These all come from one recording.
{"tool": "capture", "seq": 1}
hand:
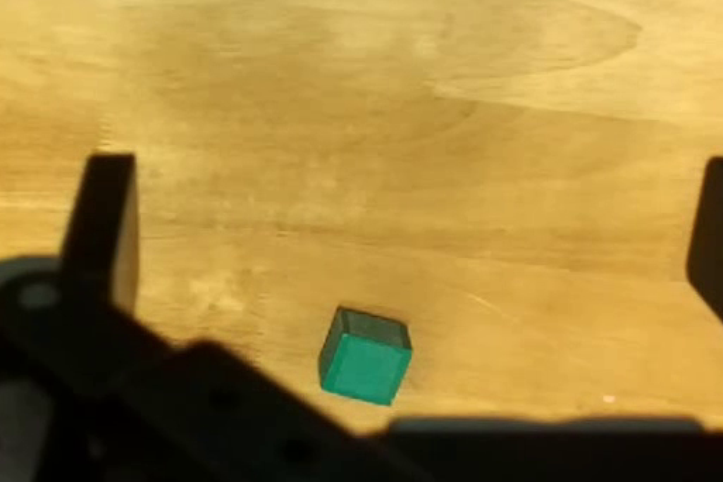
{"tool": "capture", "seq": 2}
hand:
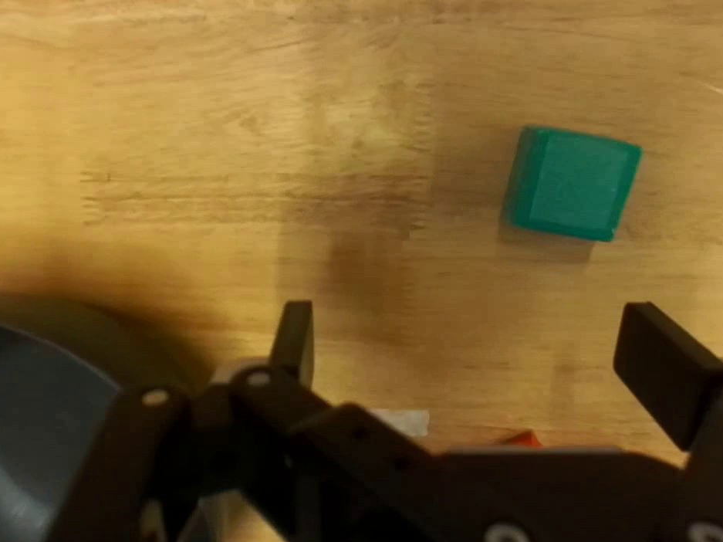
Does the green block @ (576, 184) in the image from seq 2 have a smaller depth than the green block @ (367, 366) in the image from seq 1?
yes

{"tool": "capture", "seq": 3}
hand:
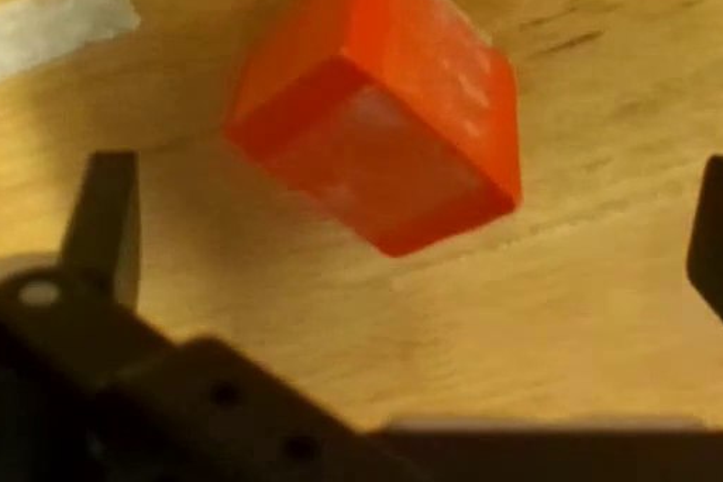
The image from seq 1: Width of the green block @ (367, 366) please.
0.04 metres

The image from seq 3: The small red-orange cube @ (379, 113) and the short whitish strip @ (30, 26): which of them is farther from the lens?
the short whitish strip

